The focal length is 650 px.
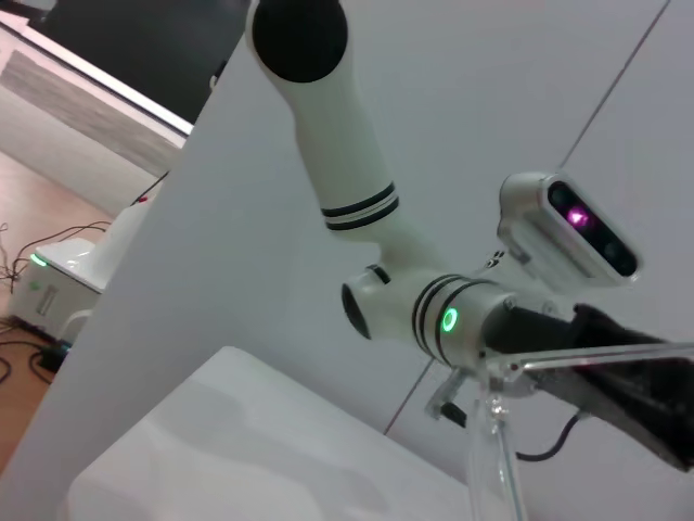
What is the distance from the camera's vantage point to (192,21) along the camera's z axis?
377.8 centimetres

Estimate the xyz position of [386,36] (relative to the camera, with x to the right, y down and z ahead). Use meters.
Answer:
(0.035, -0.247, 0.721)

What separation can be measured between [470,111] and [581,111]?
0.120m

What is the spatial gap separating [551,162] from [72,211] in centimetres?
258.5

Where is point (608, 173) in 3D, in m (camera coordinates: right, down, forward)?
(0.281, -0.099, 0.731)

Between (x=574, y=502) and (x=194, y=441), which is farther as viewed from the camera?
(x=574, y=502)

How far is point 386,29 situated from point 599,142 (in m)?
0.264

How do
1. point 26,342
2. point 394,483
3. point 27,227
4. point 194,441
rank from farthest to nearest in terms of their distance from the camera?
point 27,227
point 26,342
point 394,483
point 194,441

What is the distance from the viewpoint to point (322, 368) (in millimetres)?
785

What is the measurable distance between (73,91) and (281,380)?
3.559 m

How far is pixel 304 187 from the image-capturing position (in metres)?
0.752

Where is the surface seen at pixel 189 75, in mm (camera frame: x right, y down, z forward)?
(-958, -1087, 3837)

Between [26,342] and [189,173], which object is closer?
[189,173]

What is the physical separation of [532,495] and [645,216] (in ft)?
1.161

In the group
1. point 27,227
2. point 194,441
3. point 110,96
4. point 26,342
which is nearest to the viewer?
point 194,441

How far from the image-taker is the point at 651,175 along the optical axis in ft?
2.393

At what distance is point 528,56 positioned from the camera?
716mm

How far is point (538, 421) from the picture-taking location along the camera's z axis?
2.563ft

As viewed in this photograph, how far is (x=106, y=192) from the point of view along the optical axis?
3214 millimetres

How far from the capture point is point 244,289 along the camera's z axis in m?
0.775

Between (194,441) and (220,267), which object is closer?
(194,441)

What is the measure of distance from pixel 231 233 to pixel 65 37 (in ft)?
12.118

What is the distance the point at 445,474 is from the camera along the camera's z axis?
79.2 cm
